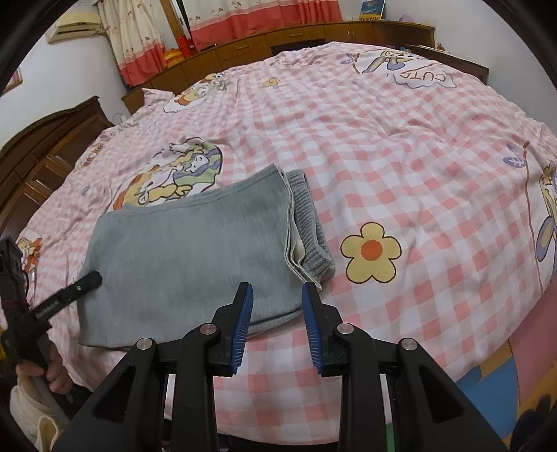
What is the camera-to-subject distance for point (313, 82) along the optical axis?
1.516 feet

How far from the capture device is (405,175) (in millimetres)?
209

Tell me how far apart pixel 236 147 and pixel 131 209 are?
0.199 m

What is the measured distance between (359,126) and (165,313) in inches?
13.91

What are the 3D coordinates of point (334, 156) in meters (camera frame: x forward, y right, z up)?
(0.233, 0.065, 0.090)

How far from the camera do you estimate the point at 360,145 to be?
24.5 cm

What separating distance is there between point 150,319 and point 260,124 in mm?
341

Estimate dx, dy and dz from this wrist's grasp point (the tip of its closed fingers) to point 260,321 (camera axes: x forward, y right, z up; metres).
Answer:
(0.028, -0.015, -0.033)

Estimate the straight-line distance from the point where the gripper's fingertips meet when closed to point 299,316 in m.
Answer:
0.045

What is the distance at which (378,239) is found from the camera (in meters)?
0.161

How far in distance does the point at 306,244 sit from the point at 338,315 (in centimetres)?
7.5

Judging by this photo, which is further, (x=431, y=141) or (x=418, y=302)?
(x=431, y=141)

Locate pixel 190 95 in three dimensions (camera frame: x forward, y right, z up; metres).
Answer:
(0.677, -0.356, 0.557)

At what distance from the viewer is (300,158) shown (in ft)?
0.857

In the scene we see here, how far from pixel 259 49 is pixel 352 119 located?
2096mm

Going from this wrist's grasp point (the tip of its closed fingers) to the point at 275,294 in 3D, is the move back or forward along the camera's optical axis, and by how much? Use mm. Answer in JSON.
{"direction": "forward", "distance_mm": 33}

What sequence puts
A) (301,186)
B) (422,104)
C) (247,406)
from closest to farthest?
(247,406) → (301,186) → (422,104)

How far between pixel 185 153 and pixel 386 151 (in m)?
0.371

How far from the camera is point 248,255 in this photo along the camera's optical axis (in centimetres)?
18.5

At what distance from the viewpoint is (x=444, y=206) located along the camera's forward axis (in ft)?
0.557

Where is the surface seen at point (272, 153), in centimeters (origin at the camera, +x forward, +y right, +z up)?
(29.6, -0.9, 11.6)

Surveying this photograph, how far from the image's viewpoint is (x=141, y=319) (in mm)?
170

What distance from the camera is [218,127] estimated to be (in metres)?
0.406

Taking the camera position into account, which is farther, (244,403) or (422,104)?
(422,104)

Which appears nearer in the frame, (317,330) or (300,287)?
(317,330)

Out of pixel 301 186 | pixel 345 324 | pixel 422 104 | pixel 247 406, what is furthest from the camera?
pixel 422 104

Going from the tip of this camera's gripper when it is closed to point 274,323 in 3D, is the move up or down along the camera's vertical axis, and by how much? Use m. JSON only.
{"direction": "down", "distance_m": 0.032}
